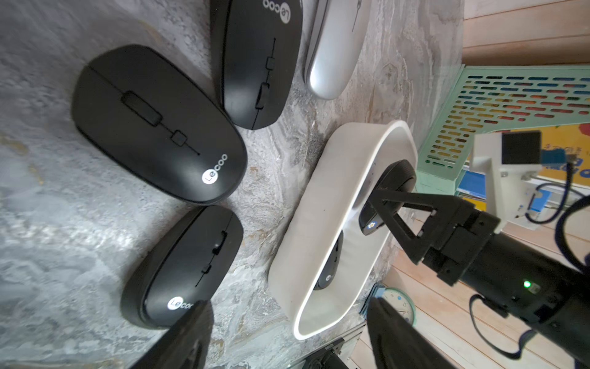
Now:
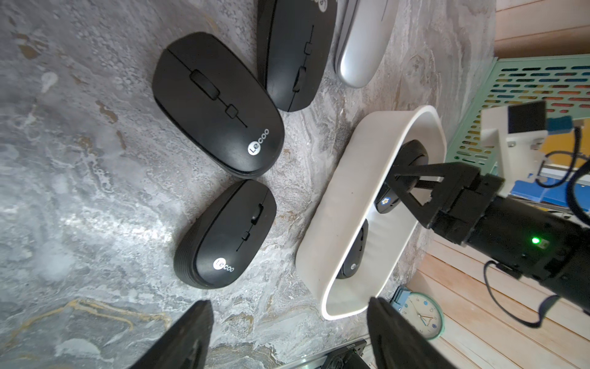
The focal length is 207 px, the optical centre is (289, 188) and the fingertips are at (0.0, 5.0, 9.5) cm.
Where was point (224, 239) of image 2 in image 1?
[179, 276]
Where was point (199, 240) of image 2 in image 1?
[149, 279]
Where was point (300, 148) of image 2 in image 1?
[269, 165]
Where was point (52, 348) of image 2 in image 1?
out of view
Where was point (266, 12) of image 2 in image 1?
[218, 22]
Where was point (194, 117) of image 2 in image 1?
[130, 147]
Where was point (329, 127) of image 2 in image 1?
[300, 141]
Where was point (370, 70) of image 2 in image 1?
[341, 82]
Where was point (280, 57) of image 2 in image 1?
[238, 73]
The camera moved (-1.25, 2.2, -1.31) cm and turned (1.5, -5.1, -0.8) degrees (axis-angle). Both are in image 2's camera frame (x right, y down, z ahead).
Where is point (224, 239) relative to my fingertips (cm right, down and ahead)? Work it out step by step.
Same point in image 1: (179, 276)
Lens distortion: small
Without the rotation = (179, 276) rotated by (-1.5, 5.1, 0.8) degrees = (199, 277)
Parallax in y = 277 - 239 = 38 px
Pixels from centre = 277 - 188 = 89 px
Depth = (focal length * move down - pixels from centre * move ahead) / parallax = (207 * 2.2 - 89 * (-1.31)) / 38 = (455.4 - (-116.59)) / 38 = 571.99 / 38 = 15.1 cm
Right of the camera ≈ -4.8 cm
Down from the camera ≈ 3.5 cm
Offset = (right, down, depth) - fingertips = (-4.8, 3.5, 15.1) - (0.0, 5.0, 9.5) = (-4.8, -1.5, 5.6) cm
Between the fingers? no
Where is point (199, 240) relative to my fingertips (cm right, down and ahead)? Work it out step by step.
Same point in image 1: (149, 279)
Lens distortion: small
Without the rotation = (149, 279) rotated by (-1.5, 5.1, 0.8) degrees = (172, 279)
Parallax in y = 279 - 240 = 39 px
Pixels from centre = 279 - 188 = 91 px
Depth = (focal length * move down - pixels from centre * move ahead) / parallax = (207 * 2.2 - 91 * (-1.31)) / 39 = (455.4 - (-119.21)) / 39 = 574.61 / 39 = 14.7 cm
Right of the camera ≈ -6.4 cm
Down from the camera ≈ 3.4 cm
Offset = (right, down, depth) - fingertips = (-6.4, 3.4, 14.7) - (0.0, 5.0, 9.5) = (-6.4, -1.6, 5.2) cm
Between the fingers? no
